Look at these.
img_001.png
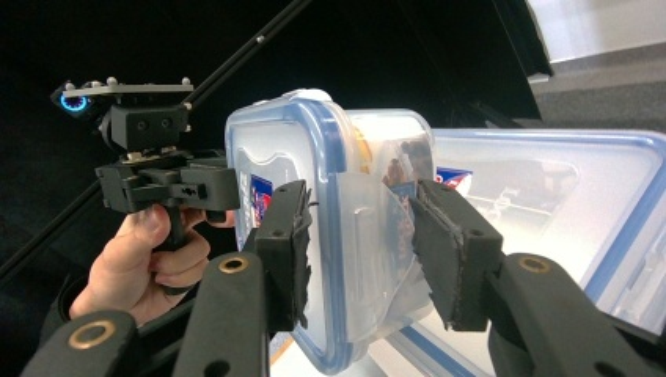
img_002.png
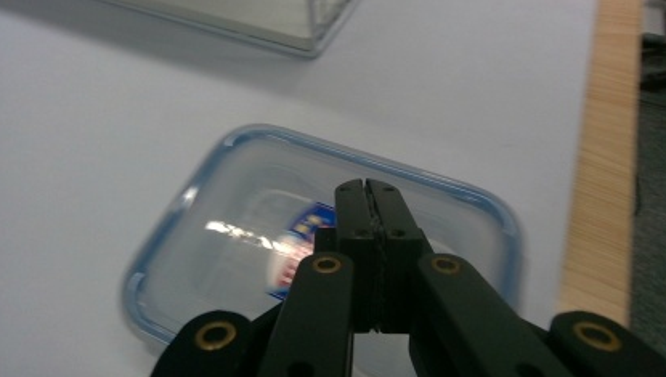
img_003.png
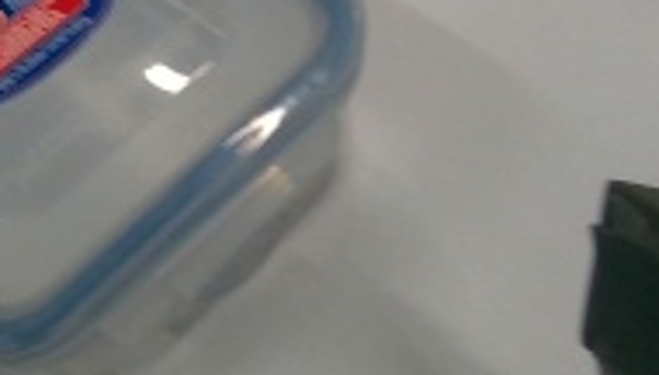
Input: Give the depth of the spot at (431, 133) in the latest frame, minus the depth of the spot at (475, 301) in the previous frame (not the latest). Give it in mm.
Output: 111 millimeters
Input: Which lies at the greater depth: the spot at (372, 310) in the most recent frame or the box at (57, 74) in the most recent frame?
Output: The spot at (372, 310) in the most recent frame
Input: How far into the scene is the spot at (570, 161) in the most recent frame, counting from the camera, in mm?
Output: 167 millimeters
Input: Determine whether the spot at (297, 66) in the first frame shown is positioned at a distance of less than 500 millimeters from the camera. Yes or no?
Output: No
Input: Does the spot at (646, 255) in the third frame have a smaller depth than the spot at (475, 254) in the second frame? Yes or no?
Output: Yes
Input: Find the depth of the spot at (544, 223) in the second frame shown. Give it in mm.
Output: 177 millimeters
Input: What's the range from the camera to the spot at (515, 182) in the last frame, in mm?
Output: 166 millimeters
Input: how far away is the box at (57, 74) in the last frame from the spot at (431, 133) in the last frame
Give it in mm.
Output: 84 millimeters
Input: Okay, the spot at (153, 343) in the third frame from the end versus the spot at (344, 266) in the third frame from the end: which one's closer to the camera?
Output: The spot at (153, 343) in the third frame from the end
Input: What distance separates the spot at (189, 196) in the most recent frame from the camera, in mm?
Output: 117 millimeters
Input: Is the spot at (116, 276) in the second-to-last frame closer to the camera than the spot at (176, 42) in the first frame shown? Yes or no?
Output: Yes
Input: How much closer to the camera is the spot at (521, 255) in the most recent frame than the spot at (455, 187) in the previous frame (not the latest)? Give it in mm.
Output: 31 millimeters
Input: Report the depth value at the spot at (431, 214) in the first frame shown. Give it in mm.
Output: 90 millimeters
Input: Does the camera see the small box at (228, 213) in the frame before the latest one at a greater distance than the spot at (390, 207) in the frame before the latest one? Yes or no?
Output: Yes
